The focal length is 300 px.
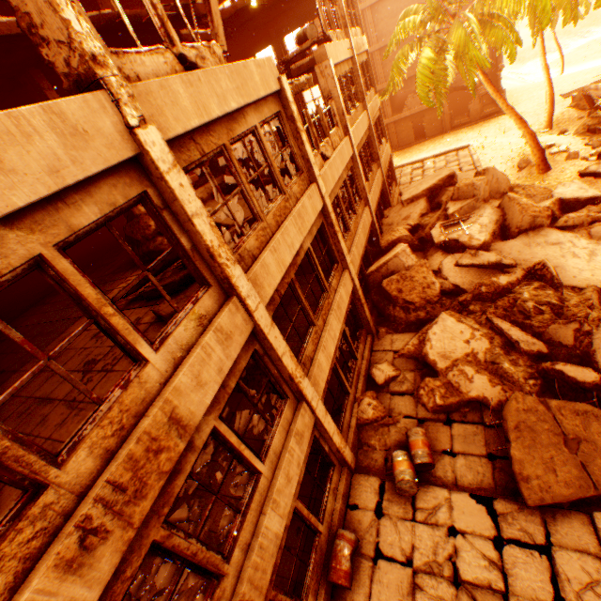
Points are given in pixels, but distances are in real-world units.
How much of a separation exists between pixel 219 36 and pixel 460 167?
60.1 feet

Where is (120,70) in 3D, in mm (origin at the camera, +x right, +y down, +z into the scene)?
(-2218, -2832, 3707)

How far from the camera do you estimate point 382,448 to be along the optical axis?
868 cm

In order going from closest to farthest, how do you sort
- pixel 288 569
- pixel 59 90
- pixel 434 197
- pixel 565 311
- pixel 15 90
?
pixel 288 569 → pixel 565 311 → pixel 15 90 → pixel 59 90 → pixel 434 197

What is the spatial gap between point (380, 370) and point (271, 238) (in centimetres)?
615

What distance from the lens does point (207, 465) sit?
6332 mm

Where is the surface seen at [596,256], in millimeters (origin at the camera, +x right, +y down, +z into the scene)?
(10252, -1511, 10398)

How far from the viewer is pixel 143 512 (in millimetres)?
3232

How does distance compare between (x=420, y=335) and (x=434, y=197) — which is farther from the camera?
(x=434, y=197)

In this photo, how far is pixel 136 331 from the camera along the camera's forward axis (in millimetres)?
3578

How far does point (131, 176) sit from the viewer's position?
3.69m

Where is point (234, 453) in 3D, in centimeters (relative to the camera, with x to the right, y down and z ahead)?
(-106, 244, 480)

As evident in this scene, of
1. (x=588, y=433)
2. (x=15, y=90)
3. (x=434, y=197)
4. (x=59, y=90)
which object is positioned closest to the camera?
(x=588, y=433)

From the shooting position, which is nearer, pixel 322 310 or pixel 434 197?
pixel 322 310

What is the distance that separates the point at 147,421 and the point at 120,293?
1495mm

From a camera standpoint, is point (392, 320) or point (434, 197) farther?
point (434, 197)

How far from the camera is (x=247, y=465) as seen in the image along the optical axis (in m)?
5.03

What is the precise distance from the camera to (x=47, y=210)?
9.43 feet

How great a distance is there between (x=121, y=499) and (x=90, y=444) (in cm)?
65

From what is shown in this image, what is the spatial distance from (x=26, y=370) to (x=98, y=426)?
480cm

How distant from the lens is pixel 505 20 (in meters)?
15.4

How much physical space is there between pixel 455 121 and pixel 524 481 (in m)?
33.4

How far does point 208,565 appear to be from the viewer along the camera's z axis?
404 centimetres
